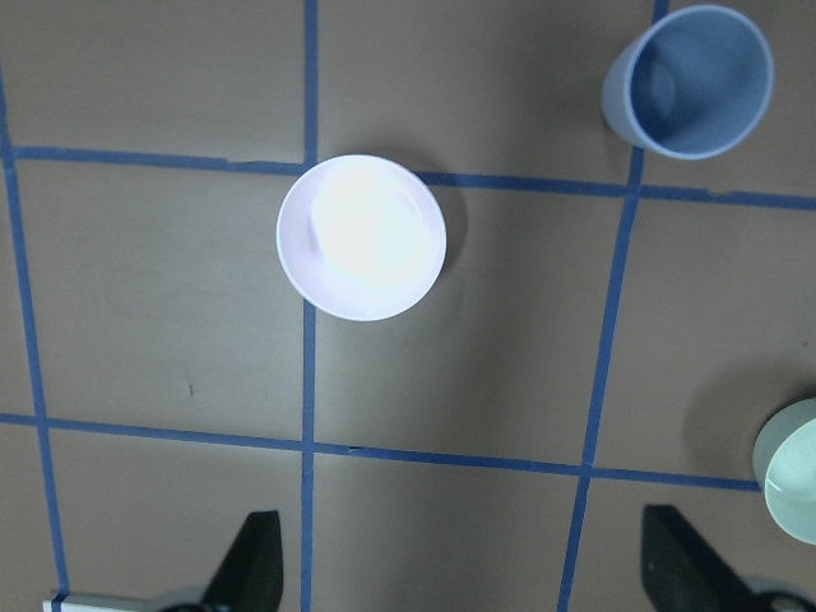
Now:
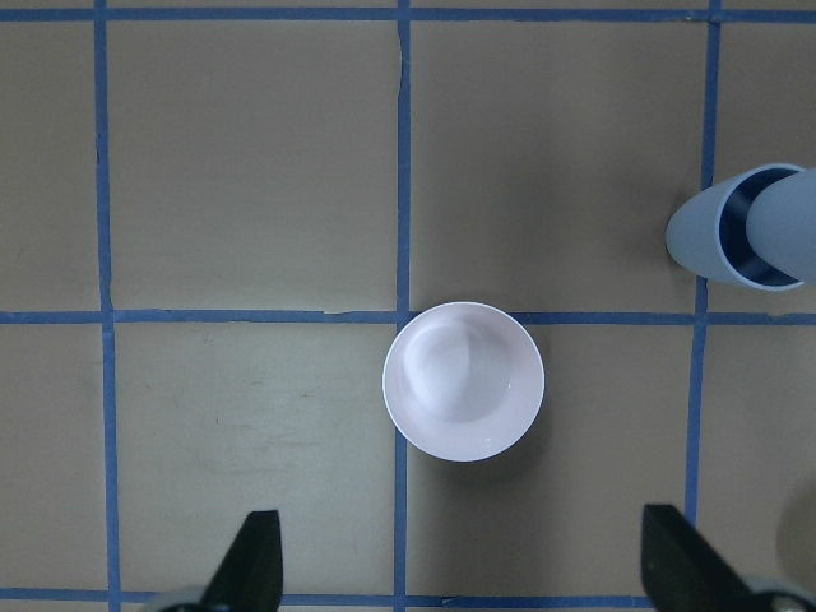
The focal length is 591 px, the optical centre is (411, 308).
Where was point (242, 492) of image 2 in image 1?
[156, 337]
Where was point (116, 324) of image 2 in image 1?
[17, 161]
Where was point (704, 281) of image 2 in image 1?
[640, 151]
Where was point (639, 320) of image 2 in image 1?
[564, 188]
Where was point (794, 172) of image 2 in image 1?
[731, 19]
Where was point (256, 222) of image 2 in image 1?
[153, 53]
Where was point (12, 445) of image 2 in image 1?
out of view
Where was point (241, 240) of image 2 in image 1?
[138, 73]
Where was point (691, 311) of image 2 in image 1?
[623, 183]
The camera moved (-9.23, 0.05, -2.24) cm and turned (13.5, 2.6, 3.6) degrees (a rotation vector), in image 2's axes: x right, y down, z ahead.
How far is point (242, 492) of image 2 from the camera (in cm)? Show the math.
In image 1: (156, 337)
Lens distortion: small
With the camera's turn undone = (156, 337) rotated by (-13.5, -2.6, -3.6) degrees = (118, 501)
Shift in x = 118 - 242 = -124 px
Pixels from centre = 118 - 411 = -293 px
Depth = (focal length * move right - pixels from centre * move ahead) / shift = (591 * (-9.23) - (-293) * (-2.24)) / (-124) = (-5454.93 - 656.32) / (-124) = -6111.25 / (-124) = 49.3 cm
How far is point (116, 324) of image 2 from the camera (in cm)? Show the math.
In image 1: (17, 161)
Lens distortion: small
With the camera's turn undone = (17, 161) rotated by (-13.5, -2.6, -3.6) degrees = (-16, 327)
Shift in x = -16 - 116 = -132 px
Pixels from centre = -16 - 411 = -427 px
Depth = (focal length * move right - pixels from centre * move ahead) / shift = (591 * (-9.23) - (-427) * (-2.24)) / (-132) = (-5454.93 - 956.48) / (-132) = -6411.41 / (-132) = 48.6 cm
